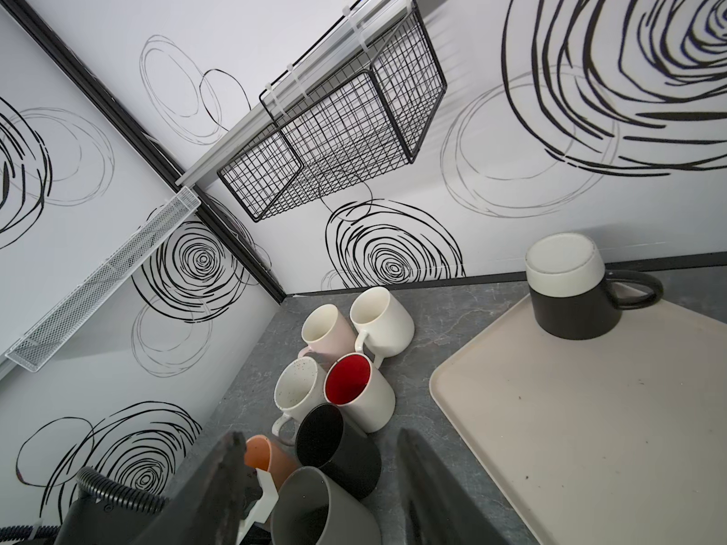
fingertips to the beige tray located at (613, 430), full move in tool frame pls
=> 29.7 cm right, 18.3 cm down, 14.0 cm forward
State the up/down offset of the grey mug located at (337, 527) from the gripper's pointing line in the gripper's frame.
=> 27.7 cm down
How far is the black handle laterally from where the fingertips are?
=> 34.3 cm right
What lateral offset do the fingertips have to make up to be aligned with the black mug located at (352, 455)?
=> 4.4 cm right
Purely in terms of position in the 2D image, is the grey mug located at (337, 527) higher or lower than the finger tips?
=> Lower
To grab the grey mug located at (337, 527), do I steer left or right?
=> Right
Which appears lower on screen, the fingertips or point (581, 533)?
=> Point (581, 533)
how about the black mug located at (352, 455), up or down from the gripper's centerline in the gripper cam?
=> Down
